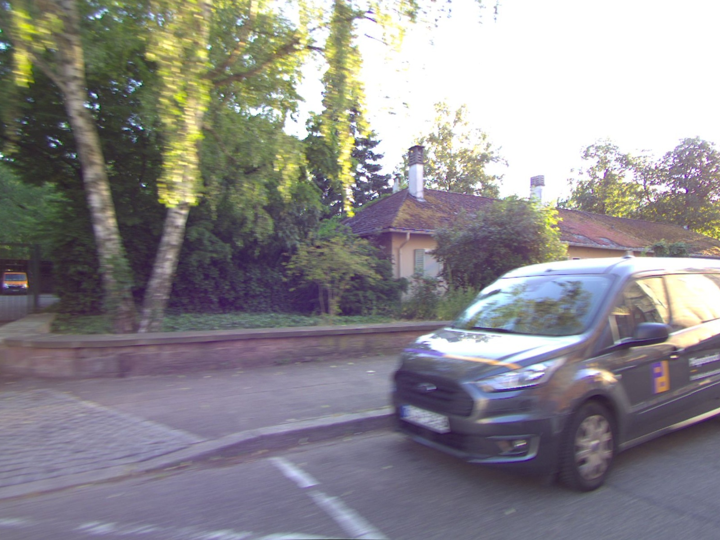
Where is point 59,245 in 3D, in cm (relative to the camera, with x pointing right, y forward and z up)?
(-794, 1129, 61)

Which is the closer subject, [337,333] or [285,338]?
[285,338]

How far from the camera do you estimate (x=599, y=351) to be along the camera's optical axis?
11.9 feet

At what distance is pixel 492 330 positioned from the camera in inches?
157

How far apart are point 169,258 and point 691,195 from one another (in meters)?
46.3

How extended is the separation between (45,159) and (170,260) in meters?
11.1

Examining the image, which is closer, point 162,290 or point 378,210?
point 162,290

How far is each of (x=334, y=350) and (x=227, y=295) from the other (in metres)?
7.40

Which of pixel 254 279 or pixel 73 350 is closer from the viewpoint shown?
pixel 73 350

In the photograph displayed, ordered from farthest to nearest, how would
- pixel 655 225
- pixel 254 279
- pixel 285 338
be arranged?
pixel 655 225
pixel 254 279
pixel 285 338

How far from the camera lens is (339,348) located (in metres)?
7.77

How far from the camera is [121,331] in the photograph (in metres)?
6.92

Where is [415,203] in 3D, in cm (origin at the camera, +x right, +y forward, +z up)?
(258, 2113, 301)

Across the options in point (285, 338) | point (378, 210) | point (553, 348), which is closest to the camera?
point (553, 348)

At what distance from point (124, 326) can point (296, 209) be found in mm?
9430

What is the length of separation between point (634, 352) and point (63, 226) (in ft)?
42.6

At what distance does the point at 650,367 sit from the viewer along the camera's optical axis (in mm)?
3981

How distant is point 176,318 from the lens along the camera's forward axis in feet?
35.3

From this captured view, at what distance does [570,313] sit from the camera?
5349 millimetres

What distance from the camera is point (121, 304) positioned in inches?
276

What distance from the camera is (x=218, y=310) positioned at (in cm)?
1384

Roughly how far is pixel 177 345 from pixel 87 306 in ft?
24.6

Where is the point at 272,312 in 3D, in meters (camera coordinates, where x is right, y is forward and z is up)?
(-2.40, 12.00, -1.13)
